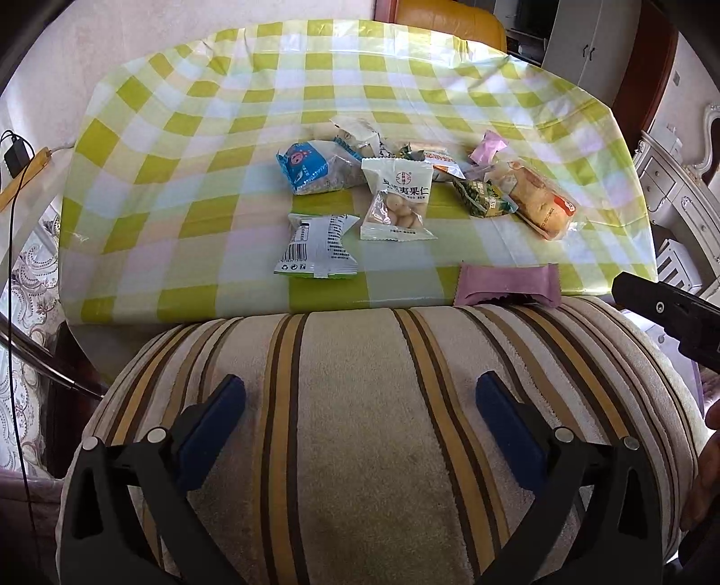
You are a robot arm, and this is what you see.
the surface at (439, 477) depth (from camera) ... 8 centimeters
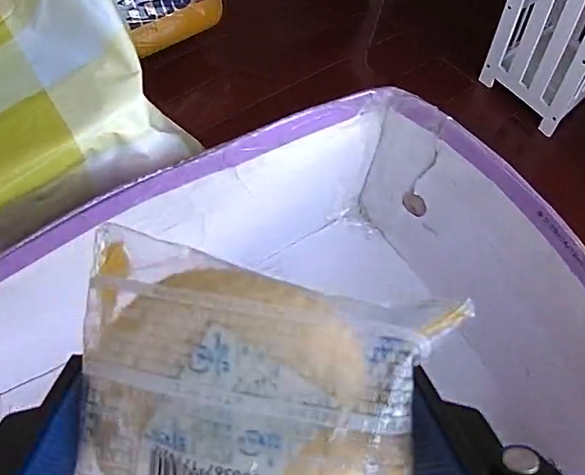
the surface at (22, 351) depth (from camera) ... 25 centimeters
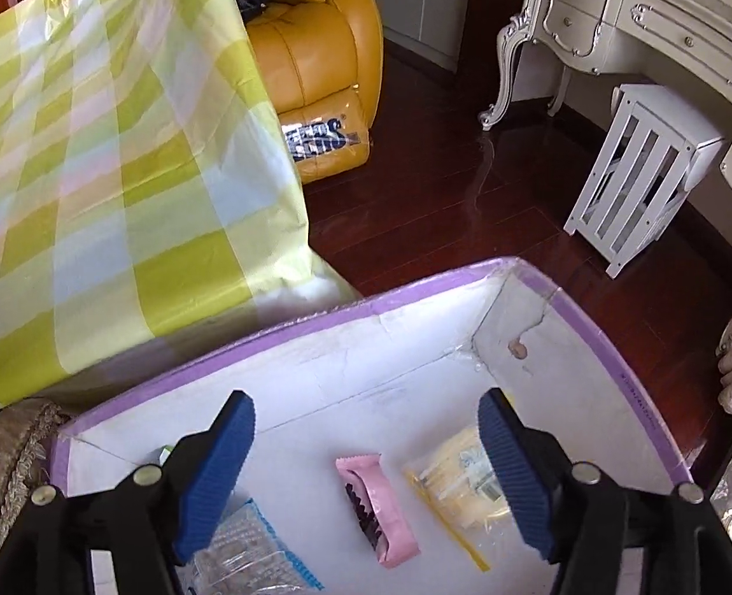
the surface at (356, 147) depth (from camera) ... 101 centimeters
